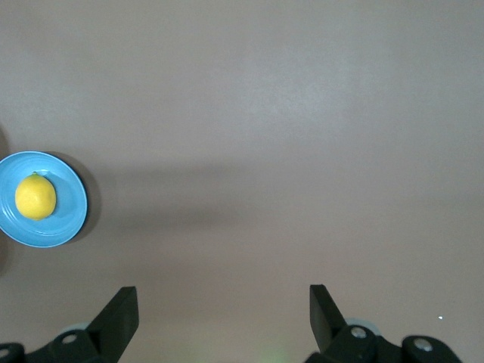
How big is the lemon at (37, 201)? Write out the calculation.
Physical size ≈ 7.9 cm
Edges: (23, 180), (47, 216)
Apparent size = √((47 − 23)² + (216 − 180)²) = 43 px
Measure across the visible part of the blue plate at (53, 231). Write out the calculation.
Physical size ≈ 19.4 cm
Edges: (43, 153), (43, 246)
Apparent size = 246 − 153 = 93 px
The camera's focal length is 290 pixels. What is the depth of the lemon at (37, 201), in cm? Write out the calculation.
Distance = focal length × physical size / apparent size = 290 × 7.9 / 43 = 53.3 cm
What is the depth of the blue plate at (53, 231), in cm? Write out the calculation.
Distance = focal length × physical size / apparent size = 290 × 19.4 / 93 = 60.5 cm
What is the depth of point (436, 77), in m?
0.553
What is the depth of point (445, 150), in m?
0.578
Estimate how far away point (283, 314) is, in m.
0.645
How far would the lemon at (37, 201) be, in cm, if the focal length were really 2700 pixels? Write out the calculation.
Distance = focal length × physical size / apparent size = 2700 × 7.9 / 43 = 496.0 cm
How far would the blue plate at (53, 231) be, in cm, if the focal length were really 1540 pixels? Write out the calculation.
Distance = focal length × physical size / apparent size = 1540 × 19.4 / 93 = 321.2 cm
